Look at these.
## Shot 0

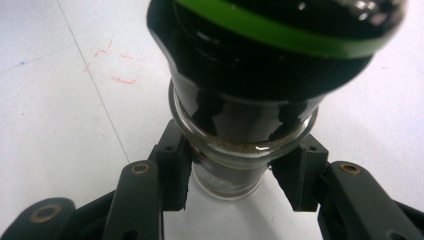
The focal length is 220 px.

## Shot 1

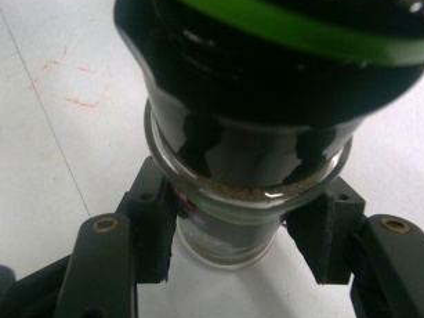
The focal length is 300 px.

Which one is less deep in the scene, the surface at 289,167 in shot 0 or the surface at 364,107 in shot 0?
Should be the surface at 289,167 in shot 0.
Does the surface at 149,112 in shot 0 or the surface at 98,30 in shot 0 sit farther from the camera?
The more distant is the surface at 98,30 in shot 0.
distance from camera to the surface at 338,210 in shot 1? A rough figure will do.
That's 71 mm.
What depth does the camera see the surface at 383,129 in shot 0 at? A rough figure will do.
Approximately 142 mm.
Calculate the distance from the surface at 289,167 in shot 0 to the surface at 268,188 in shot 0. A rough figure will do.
Around 49 mm.
